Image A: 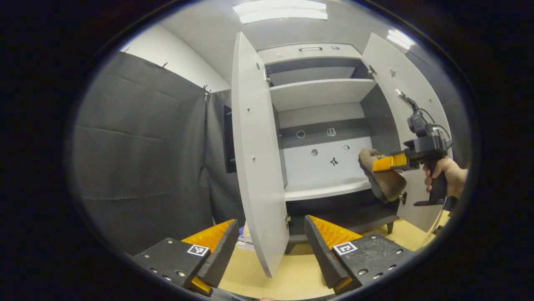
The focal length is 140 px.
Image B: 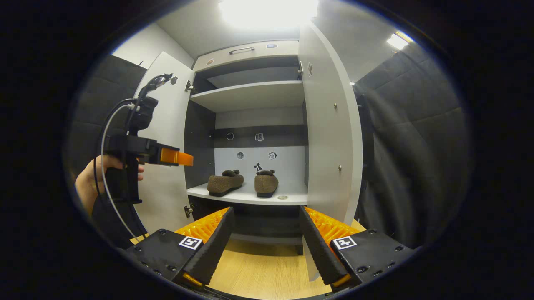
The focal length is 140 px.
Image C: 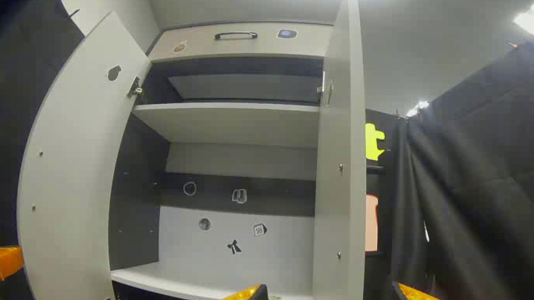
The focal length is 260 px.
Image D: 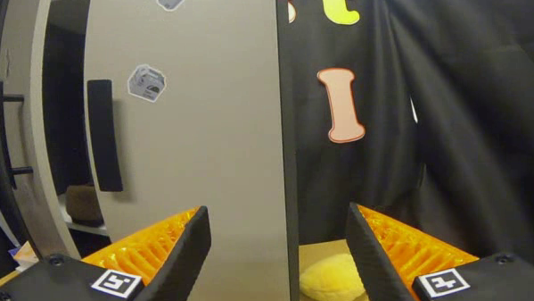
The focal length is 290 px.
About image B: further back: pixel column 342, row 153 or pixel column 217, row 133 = pixel column 217, row 133
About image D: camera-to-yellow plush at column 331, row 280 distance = 59.2 centimetres
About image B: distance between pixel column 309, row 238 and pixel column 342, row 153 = 12.1 centimetres
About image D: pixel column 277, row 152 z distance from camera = 34.8 centimetres
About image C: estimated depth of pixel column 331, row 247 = 24.8 centimetres
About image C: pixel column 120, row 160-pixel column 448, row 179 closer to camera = pixel column 120, row 160
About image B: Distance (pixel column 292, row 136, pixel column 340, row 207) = 56.7 centimetres
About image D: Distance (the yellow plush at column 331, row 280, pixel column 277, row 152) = 44.7 centimetres
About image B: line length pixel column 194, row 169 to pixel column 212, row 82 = 52.9 centimetres
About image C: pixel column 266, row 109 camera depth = 57.3 centimetres
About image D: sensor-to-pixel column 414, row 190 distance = 113.6 centimetres
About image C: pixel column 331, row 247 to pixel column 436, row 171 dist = 109.3 centimetres
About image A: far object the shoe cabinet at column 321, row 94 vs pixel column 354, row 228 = the shoe cabinet at column 321, row 94
